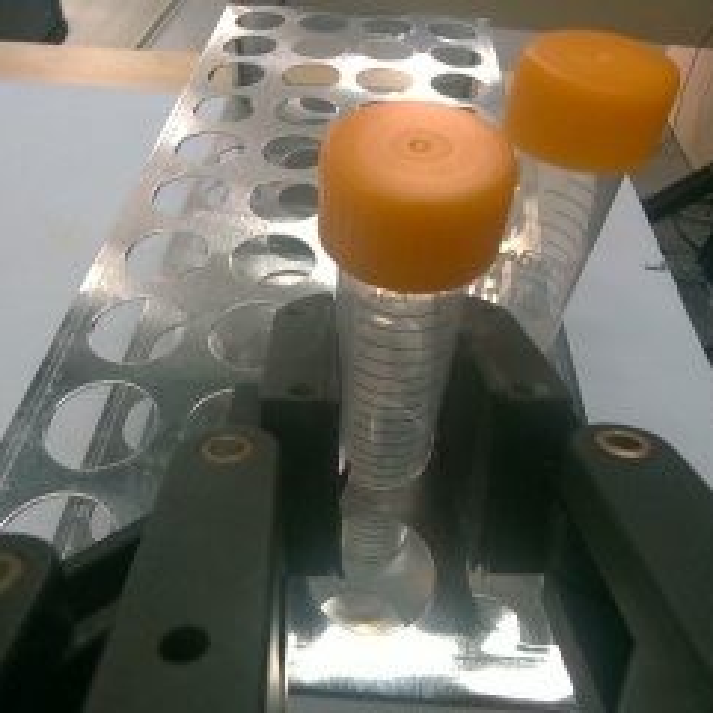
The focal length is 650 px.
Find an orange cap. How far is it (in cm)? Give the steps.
Pixel: (592, 81)
Endpoints: (514, 75), (663, 125)
Size in pixels = √((663 - 514)² + (125 - 75)²) = 157 px
Actual size ≈ 2.0 cm
Depth = focal length · actual size / size in pixels = 650 · 2.0 / 157 = 8.3 cm
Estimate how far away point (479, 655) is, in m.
0.088
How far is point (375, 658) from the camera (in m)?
0.092
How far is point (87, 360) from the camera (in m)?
0.121
